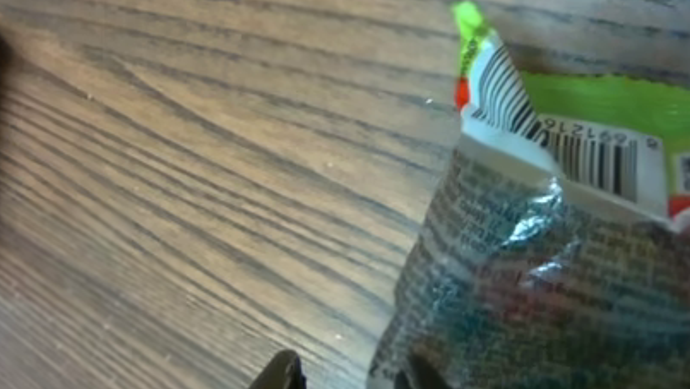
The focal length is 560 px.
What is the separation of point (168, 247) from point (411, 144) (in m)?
0.08

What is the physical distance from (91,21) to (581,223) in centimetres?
15.0

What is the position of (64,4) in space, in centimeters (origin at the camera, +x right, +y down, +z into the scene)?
(-8.9, -6.0, 17.3)

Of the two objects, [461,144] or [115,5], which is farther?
[115,5]

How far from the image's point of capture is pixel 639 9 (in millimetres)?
104

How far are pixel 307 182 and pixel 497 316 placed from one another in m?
0.06

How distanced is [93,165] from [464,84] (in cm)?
12.3

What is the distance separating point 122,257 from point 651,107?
153mm

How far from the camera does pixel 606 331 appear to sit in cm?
10.8

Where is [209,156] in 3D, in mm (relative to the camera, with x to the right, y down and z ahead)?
(-38, -11, 156)

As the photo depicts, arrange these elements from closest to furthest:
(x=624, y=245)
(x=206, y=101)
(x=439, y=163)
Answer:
(x=624, y=245), (x=439, y=163), (x=206, y=101)

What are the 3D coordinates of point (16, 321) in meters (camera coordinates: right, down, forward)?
(-0.124, 0.048, 0.209)

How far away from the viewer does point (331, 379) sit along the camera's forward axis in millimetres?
148

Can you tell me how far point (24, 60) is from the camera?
0.608ft

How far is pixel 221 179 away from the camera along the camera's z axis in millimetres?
155

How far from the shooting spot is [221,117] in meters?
0.15

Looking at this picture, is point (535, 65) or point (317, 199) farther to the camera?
point (317, 199)

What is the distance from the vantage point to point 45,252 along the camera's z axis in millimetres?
195

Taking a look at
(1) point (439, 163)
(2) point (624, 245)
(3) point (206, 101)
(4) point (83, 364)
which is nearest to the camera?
(2) point (624, 245)

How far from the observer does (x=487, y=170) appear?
114 mm

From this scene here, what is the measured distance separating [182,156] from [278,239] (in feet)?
0.13

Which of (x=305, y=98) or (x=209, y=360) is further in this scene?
(x=209, y=360)

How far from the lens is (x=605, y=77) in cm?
10.8
